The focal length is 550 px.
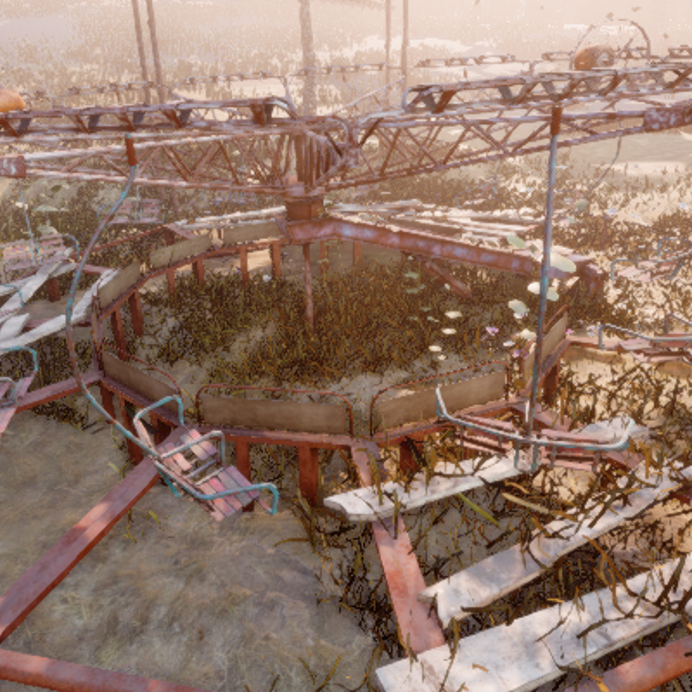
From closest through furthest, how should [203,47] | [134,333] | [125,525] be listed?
1. [125,525]
2. [134,333]
3. [203,47]

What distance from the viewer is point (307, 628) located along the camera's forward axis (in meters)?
4.80

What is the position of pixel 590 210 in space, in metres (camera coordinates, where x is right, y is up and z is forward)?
(6.09, 3.54, 14.68)

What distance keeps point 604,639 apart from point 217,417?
3562 mm

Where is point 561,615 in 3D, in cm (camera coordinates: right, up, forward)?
(133, -168, 409)

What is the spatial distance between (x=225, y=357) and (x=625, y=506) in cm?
590

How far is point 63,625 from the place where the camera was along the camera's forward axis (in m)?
4.91

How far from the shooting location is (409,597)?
425 centimetres

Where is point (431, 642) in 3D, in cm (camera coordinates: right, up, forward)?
(50, -186, 397)

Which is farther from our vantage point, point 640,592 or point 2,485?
point 2,485

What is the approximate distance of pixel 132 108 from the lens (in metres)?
2.80

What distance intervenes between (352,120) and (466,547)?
539 centimetres

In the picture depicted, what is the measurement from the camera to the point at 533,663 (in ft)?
12.4

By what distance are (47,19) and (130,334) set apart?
55.7 meters

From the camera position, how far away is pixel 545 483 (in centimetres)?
630

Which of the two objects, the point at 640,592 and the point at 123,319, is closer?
the point at 640,592

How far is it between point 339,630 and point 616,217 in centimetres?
1274

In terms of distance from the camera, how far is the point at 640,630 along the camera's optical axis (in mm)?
4025

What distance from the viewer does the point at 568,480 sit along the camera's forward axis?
6.30 metres

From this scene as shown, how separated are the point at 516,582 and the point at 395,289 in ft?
22.6

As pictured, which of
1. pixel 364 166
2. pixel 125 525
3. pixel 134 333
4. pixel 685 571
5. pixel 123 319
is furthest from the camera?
pixel 364 166

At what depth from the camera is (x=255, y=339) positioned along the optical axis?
8845 mm
